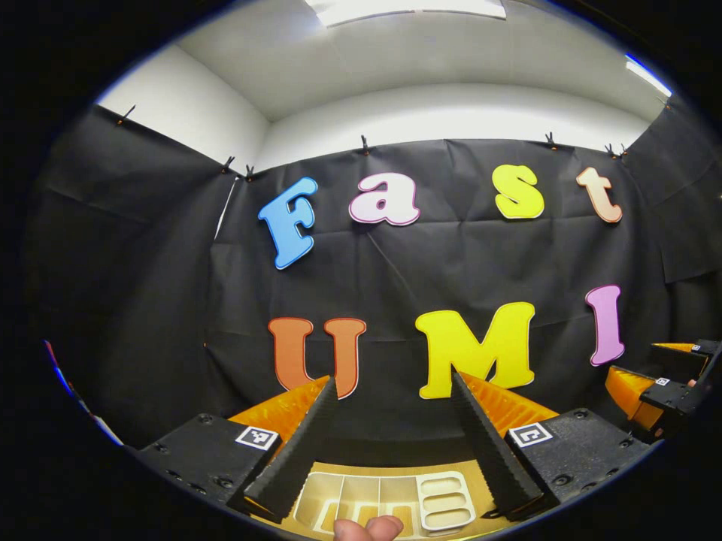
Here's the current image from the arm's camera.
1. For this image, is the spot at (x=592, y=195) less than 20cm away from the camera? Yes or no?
No.
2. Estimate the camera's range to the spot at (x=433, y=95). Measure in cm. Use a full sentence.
Along the camera's viewing axis, the spot at (x=433, y=95) is 111.0cm out.
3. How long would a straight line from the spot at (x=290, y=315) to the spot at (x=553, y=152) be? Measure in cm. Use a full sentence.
A straight line from the spot at (x=290, y=315) to the spot at (x=553, y=152) would be 116.0cm long.
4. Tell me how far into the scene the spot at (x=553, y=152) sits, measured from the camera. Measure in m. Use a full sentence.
Along the camera's viewing axis, the spot at (x=553, y=152) is 0.611m out.
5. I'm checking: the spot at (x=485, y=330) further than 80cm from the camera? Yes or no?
No.
